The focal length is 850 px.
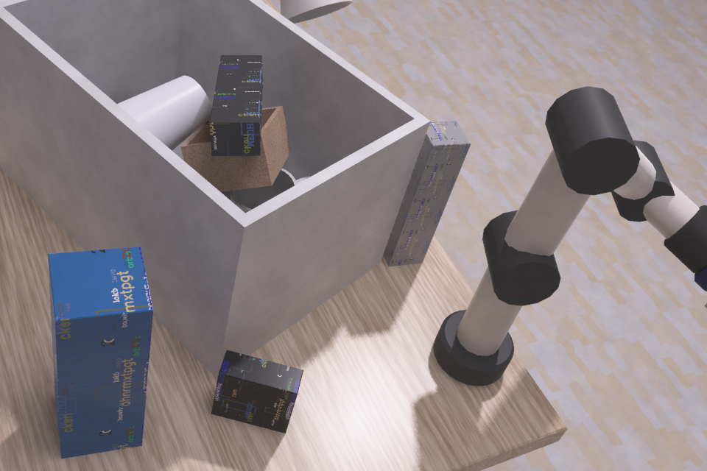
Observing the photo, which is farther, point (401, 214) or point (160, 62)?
point (160, 62)

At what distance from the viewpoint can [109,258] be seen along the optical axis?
67.9cm

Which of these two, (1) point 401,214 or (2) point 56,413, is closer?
(2) point 56,413

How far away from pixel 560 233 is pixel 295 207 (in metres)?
0.245

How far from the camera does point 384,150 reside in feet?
2.728

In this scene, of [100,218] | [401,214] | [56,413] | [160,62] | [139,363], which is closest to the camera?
[139,363]

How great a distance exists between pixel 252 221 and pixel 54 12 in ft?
1.222

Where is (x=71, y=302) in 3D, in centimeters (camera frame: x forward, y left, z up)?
(64.2, 21.2, -5.1)

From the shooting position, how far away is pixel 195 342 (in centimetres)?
86.1

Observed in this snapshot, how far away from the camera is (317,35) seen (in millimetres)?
2857

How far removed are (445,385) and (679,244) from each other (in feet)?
1.003

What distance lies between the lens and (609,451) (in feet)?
6.312

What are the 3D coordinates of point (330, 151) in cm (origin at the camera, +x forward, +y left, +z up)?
(97.9, 2.7, 9.7)

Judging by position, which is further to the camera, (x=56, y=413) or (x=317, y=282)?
(x=317, y=282)

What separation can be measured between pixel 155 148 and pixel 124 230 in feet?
0.455

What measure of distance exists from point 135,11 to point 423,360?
1.709 feet

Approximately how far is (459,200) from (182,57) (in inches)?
56.50

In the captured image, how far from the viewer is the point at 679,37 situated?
3.429 m

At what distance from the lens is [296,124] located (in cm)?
99.8

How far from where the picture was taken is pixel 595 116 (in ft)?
2.326

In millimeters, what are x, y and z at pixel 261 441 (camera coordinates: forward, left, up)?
(824, 89, -199)

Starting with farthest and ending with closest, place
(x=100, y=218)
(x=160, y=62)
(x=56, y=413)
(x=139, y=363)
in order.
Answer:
(x=160, y=62), (x=100, y=218), (x=56, y=413), (x=139, y=363)

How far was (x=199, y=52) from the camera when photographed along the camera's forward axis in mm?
1062
